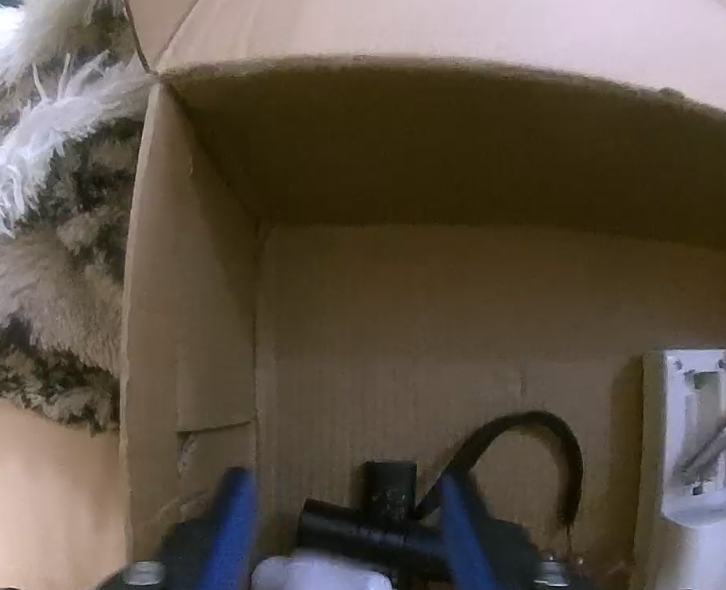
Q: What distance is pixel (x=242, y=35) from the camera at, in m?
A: 0.107 m
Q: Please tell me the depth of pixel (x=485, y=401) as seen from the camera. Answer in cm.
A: 18.6 cm
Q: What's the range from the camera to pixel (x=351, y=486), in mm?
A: 179 mm
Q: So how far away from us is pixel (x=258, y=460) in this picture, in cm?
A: 18.1 cm
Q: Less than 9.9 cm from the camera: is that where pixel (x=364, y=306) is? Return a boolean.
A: false
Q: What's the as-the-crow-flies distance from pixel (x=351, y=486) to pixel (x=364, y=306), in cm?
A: 7.0 cm
